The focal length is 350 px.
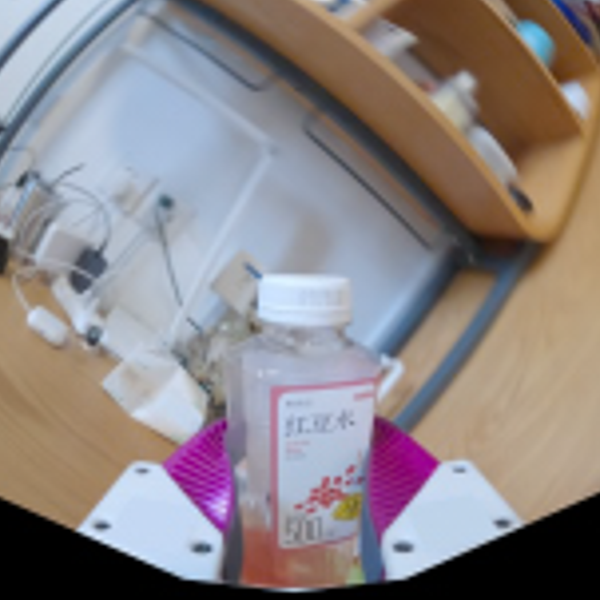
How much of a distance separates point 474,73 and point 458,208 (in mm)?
301

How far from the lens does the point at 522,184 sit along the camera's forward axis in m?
0.524

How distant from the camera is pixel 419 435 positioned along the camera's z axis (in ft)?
1.506

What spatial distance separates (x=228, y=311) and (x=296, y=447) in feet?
1.637

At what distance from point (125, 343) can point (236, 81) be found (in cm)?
48.2

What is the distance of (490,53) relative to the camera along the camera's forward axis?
0.423 m

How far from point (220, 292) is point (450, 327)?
386 millimetres

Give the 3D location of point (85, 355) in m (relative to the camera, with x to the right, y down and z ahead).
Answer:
(-0.280, 0.078, 0.390)

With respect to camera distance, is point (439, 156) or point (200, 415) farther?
point (439, 156)

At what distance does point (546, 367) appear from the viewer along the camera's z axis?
0.343 m

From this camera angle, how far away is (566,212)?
0.436 meters

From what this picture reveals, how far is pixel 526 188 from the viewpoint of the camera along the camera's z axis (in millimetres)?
507

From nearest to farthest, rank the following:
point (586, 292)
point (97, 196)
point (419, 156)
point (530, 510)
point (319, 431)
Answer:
1. point (319, 431)
2. point (530, 510)
3. point (586, 292)
4. point (419, 156)
5. point (97, 196)

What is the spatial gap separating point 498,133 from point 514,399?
1.867 ft

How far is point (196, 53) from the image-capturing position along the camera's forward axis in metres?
0.498

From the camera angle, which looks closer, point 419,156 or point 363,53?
point 363,53

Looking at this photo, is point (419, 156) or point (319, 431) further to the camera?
point (419, 156)

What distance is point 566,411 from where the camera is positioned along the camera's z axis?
0.924ft

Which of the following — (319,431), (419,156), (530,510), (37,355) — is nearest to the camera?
(319,431)

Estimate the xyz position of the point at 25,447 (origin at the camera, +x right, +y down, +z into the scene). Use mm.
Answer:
(-228, 129, 198)

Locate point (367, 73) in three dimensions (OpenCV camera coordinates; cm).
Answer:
(8.4, -27.4, 35.3)

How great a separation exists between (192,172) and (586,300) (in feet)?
2.082

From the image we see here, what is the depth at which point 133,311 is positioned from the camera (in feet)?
1.851
